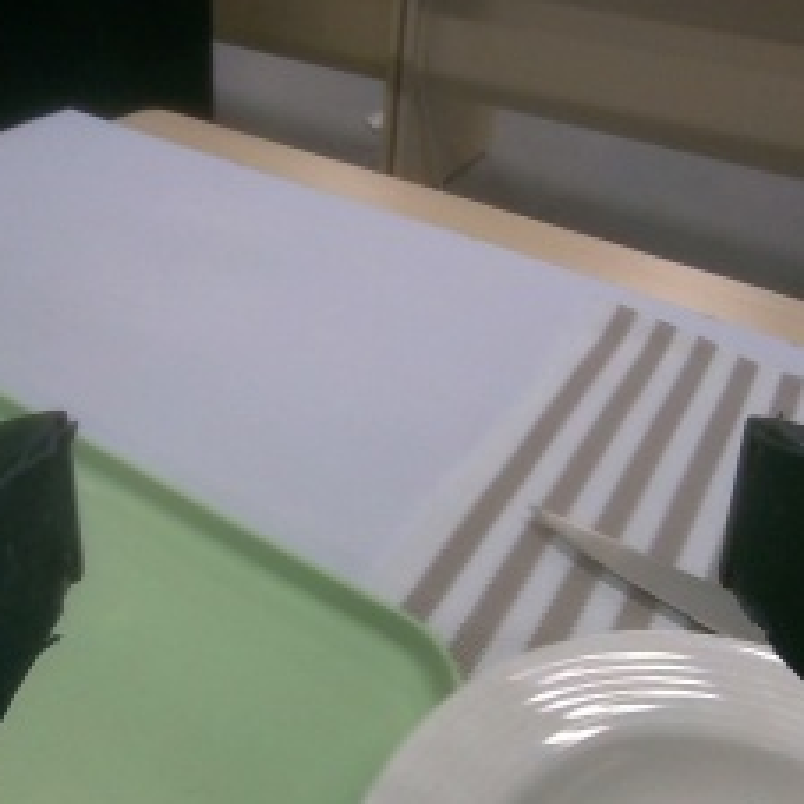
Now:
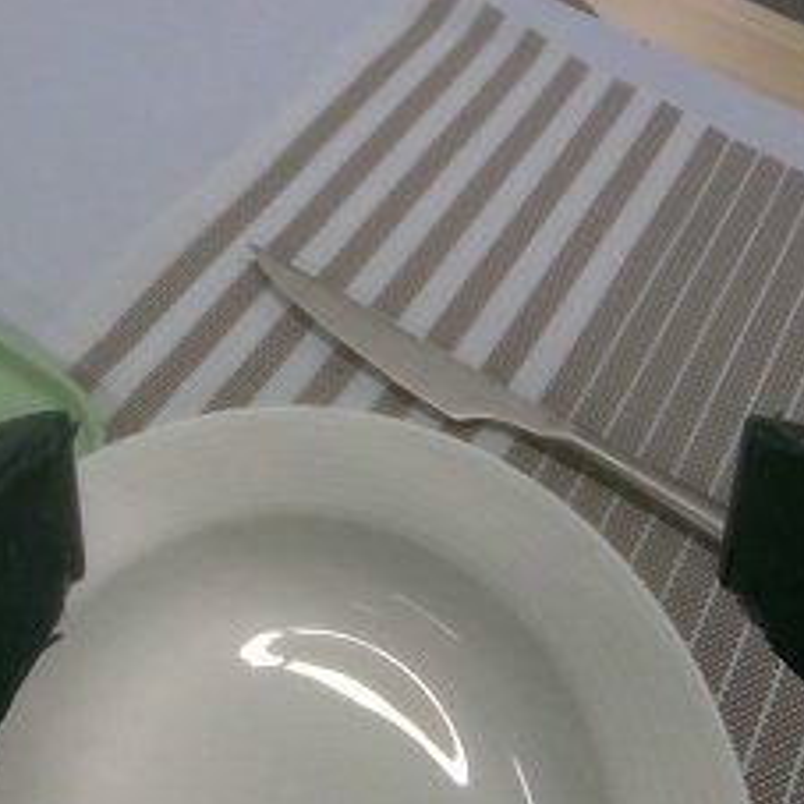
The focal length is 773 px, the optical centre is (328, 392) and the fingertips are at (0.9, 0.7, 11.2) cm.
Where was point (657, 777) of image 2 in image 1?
out of view
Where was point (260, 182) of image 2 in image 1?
[516, 452]
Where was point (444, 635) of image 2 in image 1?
out of view
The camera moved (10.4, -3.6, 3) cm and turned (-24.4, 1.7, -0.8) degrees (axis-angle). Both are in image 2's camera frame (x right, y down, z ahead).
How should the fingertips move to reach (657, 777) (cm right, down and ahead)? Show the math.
Same point in image 1: out of view, so can't triangulate
Depth ≈ 18.3 cm
Right of the camera = (x - centre x) × depth / focal length = (657 - 328) × 18.3 / 773 = 7.8 cm
Down from the camera = (y - centre y) × depth / focal length = (777 - 392) × 18.3 / 773 = 9.1 cm
From the fingertips = (right, down, depth) - fingertips = (7.8, 9.1, 18.3) - (0.9, 0.7, 11.2) = (6.9, 8.4, 7.1) cm
Would the fingertips close on that exact spot? no
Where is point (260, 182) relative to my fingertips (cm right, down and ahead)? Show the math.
Same point in image 1: (516, 452)
Lens distortion: small
Corrected for the turn = (516, 452) rotated by (24.4, -1.7, 0.8) degrees = (504, 115)
Shift in x = 504 - 260 = 244 px
Pixels from centre = 504 - 328 = 176 px
Depth = (focal length × move right - pixels from centre × move ahead) / shift = (773 × 10.4 - 176 × 3) / 244 = (8039.2 - 528) / 244 = 7511.2 / 244 = 30.8 cm
Right of the camera = (x - centre x) × depth / focal length = (260 - 328) × 30.8 / 773 = -2.7 cm
Down from the camera = (y - centre y) × depth / focal length = (182 - 392) × 30.8 / 773 = -8.4 cm
From the fingertips = (right, down, depth) - fingertips = (-2.7, -8.4, 30.8) - (0.9, 0.7, 11.2) = (-3.6, -9.1, 19.6) cm
Would the fingertips close on that exact spot? no
